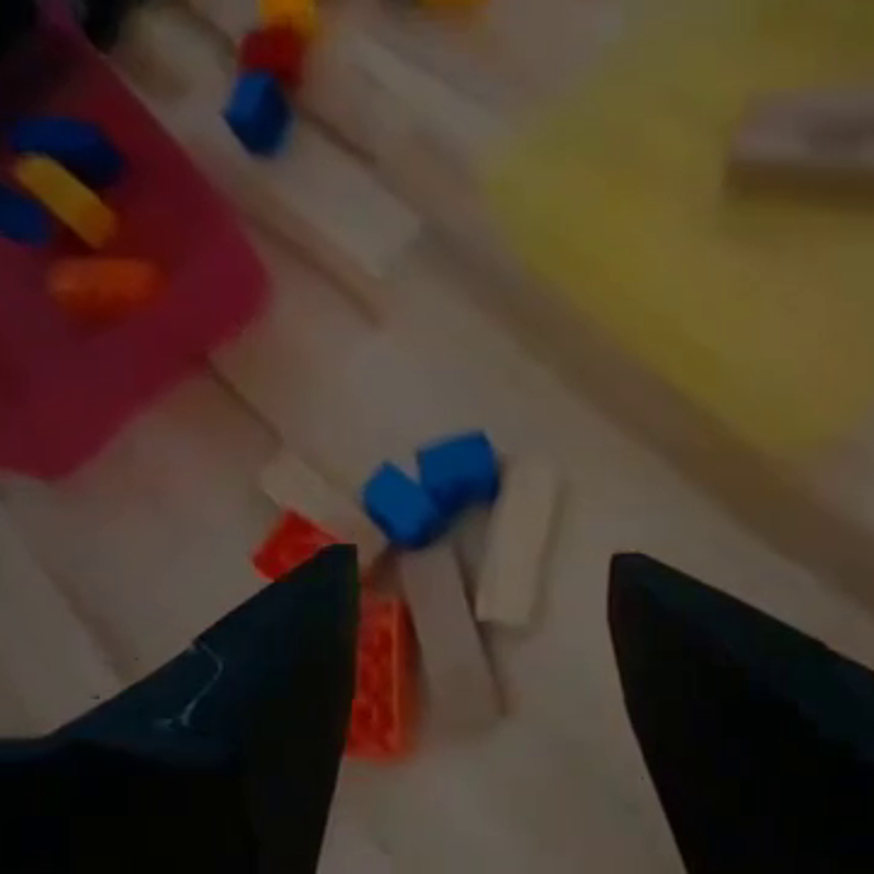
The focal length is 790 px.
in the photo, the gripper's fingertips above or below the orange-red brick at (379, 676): above
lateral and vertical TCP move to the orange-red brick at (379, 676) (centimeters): left 2.7, down 14.9
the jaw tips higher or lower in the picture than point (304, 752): higher
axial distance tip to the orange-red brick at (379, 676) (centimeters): 17.5
